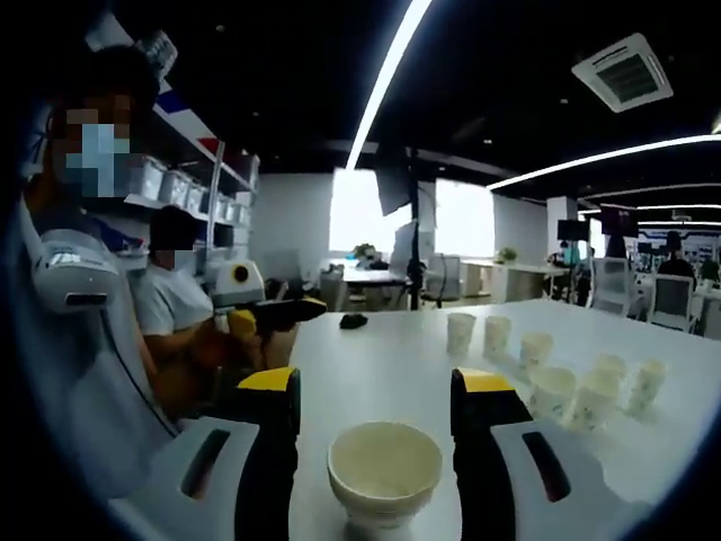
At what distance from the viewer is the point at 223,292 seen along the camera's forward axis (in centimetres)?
27.8

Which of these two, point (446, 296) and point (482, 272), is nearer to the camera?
point (446, 296)

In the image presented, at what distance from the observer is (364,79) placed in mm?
2111

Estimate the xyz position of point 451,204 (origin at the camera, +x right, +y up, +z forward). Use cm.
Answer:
(193.3, 142.3, 545.4)

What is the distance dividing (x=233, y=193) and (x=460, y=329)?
12.001ft

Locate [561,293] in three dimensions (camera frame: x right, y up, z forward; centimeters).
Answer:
(343.9, -55.0, 328.9)

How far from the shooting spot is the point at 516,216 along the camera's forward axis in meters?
5.547

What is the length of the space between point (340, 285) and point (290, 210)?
10.880 ft

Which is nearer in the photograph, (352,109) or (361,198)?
(352,109)

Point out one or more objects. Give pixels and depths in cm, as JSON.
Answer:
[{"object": "white table", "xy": [383, 349], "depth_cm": 53.5}]

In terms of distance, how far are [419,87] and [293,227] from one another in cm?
376.3

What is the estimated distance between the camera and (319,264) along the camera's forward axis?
503.9 centimetres

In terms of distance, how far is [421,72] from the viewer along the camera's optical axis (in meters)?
1.912

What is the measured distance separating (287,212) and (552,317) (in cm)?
507.4

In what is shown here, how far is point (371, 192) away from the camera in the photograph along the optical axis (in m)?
5.182

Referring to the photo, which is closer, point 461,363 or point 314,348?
point 461,363

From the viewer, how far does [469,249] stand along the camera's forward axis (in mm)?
5519

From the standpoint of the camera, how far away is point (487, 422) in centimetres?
6.8
